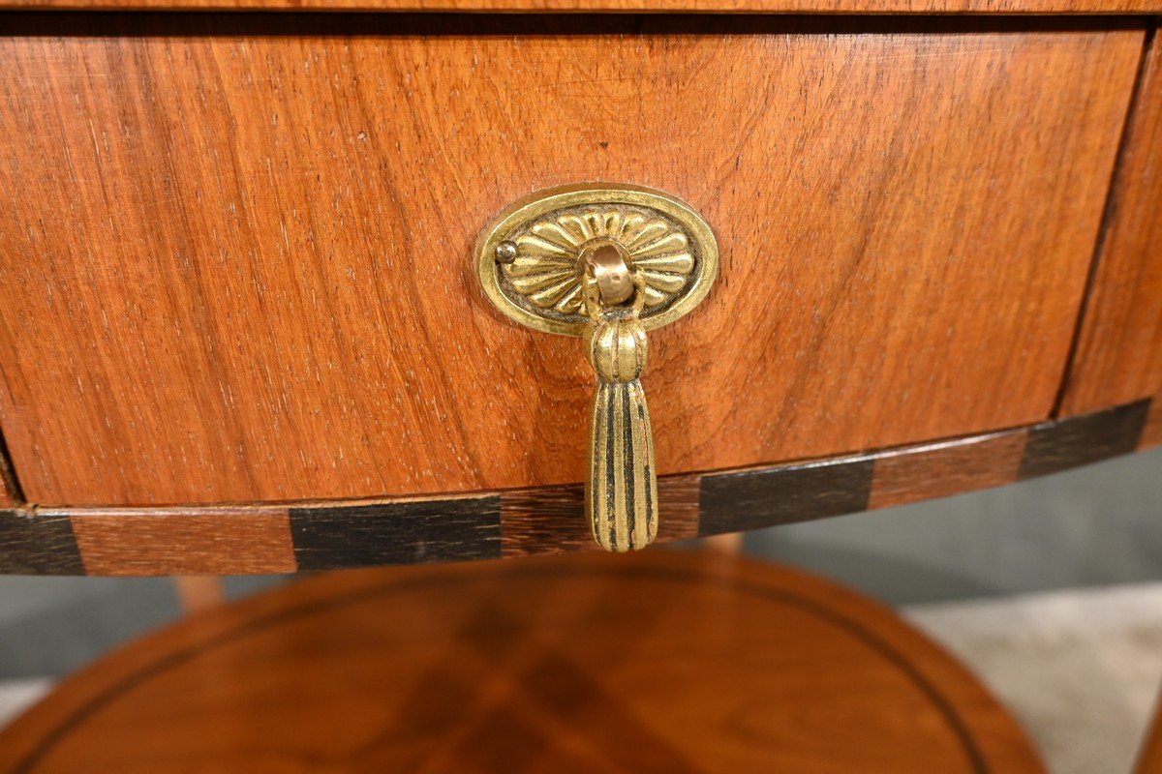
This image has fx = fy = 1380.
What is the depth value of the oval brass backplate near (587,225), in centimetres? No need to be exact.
25 cm

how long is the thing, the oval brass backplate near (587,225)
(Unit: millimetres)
43 mm

